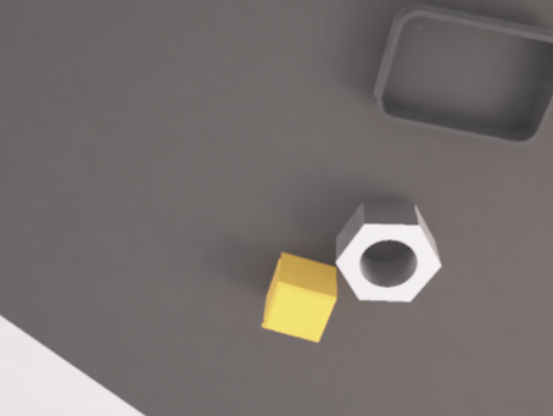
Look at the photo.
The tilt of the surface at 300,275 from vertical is 0 degrees.
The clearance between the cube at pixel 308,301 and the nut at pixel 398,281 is 0.7 centimeters.
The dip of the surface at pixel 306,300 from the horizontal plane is 1 degree.
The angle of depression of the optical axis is 61 degrees.
